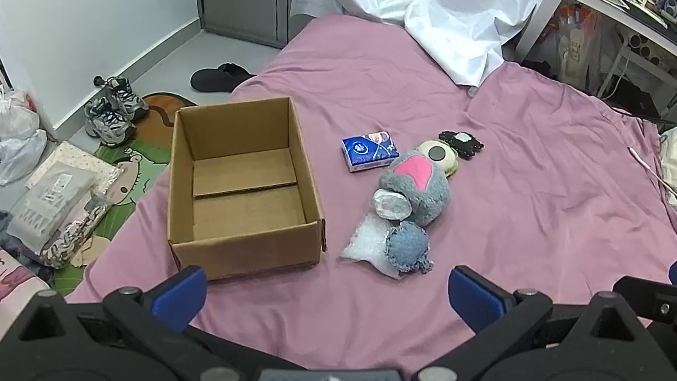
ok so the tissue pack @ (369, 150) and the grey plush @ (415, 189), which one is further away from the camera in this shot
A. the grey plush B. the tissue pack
B
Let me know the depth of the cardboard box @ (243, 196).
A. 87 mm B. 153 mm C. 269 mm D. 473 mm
D
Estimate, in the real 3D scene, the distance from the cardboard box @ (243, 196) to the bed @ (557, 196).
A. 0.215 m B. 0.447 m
B
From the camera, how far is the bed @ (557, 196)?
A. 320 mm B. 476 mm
B
